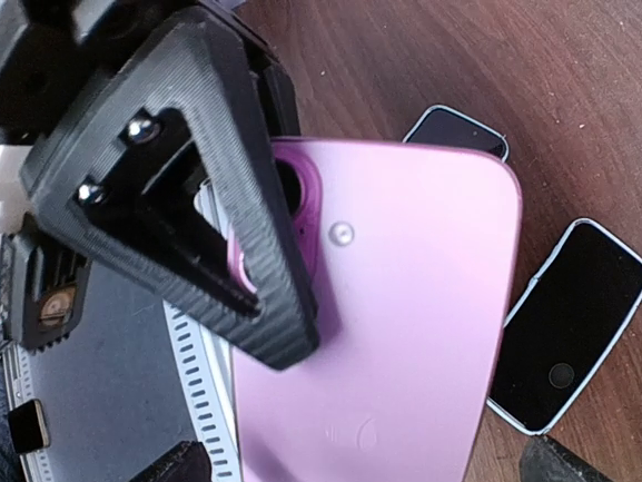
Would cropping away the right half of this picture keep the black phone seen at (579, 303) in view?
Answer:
no
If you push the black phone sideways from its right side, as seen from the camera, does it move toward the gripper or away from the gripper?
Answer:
toward the gripper
